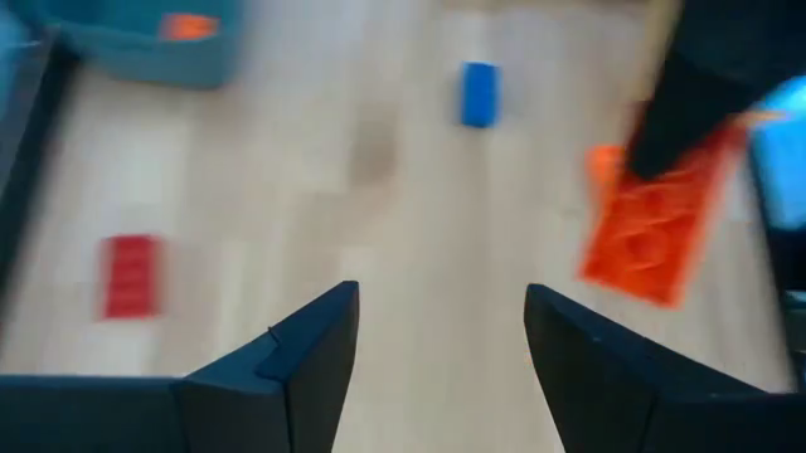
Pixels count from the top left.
Q1. If a bug swapped left and right in a detector, which object would it wrongly call the left one, the red block near (132,251) or the orange oblong brick near (656,213)?
1) the red block 2) the orange oblong brick
A1. 2

Q2. In the camera view, which side of the orange oblong brick near (656,213), right or left, faces away from the gripper?
1) left 2) right
A2. 2

Q3. Flicking between left and right images of a stereo camera here, which would appear to jump more: the red block near (132,251) or the orange oblong brick near (656,213)?
1) the red block 2) the orange oblong brick
A3. 2

Q4. Turning the camera which way, left or right, would fail to move the red block near (132,251) toward the centre of the frame?
1) left 2) right
A4. 2

